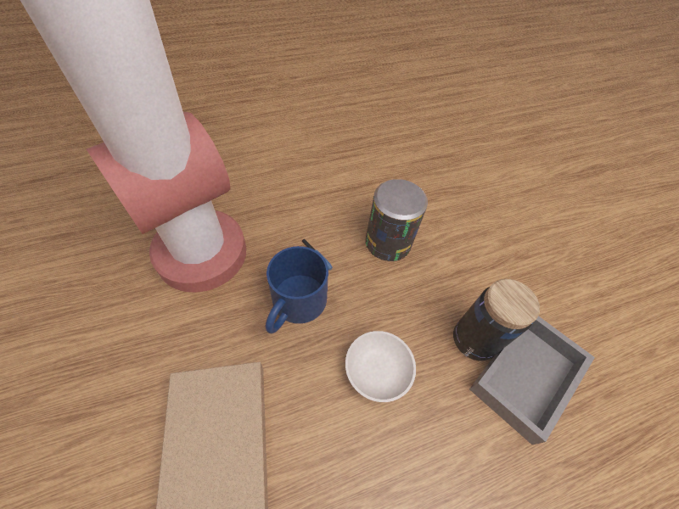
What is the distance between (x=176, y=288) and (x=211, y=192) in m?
0.17

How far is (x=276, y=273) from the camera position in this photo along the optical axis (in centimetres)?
49.2

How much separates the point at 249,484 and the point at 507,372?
337mm

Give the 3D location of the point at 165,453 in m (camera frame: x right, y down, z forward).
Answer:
(-0.181, 0.207, 0.376)

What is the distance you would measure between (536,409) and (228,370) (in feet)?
1.25

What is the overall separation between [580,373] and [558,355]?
0.04m

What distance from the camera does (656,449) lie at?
1.418ft

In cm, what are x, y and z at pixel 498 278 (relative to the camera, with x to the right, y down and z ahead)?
(24.5, 3.7, 55.4)

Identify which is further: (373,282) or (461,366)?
(373,282)

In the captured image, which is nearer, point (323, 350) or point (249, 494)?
point (249, 494)

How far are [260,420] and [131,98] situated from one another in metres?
0.34

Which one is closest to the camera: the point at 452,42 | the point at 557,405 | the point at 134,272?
the point at 557,405

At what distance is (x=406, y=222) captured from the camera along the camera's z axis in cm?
47.7

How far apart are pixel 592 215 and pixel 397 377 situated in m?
0.47

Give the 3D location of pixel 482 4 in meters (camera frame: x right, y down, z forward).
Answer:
(0.437, -0.764, 1.102)

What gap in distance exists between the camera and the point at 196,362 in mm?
459

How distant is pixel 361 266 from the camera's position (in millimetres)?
553

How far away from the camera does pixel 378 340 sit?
18.64 inches

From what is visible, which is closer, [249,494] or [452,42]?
[249,494]

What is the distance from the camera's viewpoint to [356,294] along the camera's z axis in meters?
0.53

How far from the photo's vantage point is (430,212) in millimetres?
622

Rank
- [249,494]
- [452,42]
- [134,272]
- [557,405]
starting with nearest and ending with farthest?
[249,494]
[557,405]
[134,272]
[452,42]

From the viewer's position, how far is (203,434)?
387mm
